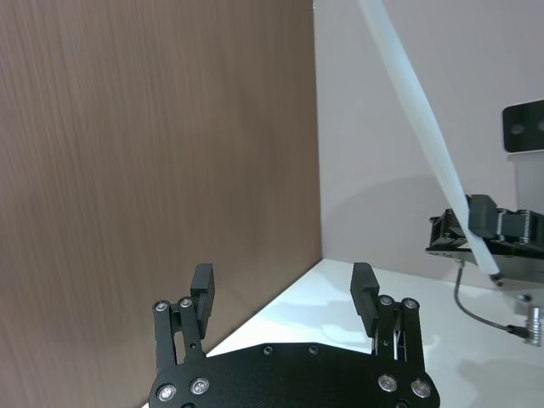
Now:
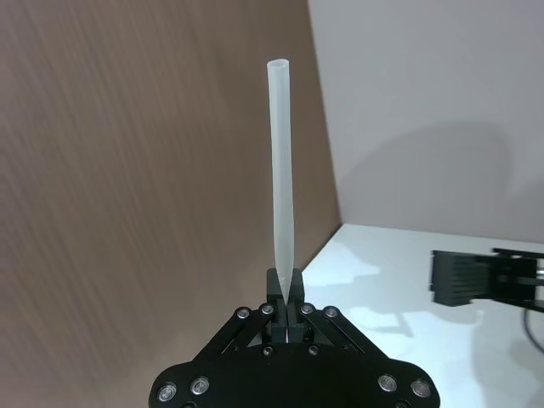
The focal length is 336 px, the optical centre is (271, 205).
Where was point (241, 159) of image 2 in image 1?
[244, 177]
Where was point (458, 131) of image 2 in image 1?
[429, 183]
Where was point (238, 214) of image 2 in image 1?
[234, 224]
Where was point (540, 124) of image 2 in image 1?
[493, 184]
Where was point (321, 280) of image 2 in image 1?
[298, 301]
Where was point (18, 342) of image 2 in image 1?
[42, 284]
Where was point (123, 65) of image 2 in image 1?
[167, 82]
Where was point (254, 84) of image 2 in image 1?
[263, 118]
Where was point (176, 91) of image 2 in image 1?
[202, 110]
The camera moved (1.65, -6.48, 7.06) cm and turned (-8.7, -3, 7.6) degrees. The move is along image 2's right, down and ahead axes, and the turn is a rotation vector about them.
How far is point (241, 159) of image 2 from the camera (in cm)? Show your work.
Same point in image 1: (244, 177)
Lens distortion: small
With the camera's turn undone = (244, 177) rotated by (8.7, 3, -7.6) degrees = (254, 128)
Shift in y = 128 - 159 = -31 px
Pixels from centre = 128 - 205 = -77 px
Depth = (focal length * move down - pixels from centre * move ahead) / shift = (336 * (-6.48) - (-77) * 7.06) / (-31) = (-2177.28 - (-543.62)) / (-31) = -1633.66 / (-31) = 52.7 cm
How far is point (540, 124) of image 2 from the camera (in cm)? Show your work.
Same point in image 1: (493, 184)
Lens distortion: small
With the camera's turn undone = (493, 184) rotated by (8.7, 3, -7.6) degrees = (518, 97)
Shift in y = 97 - 124 = -27 px
Pixels from centre = 97 - 205 = -108 px
Depth = (focal length * move down - pixels from centre * move ahead) / shift = (336 * (-6.48) - (-108) * 7.06) / (-27) = (-2177.28 - (-762.48)) / (-27) = -1414.8 / (-27) = 52.4 cm
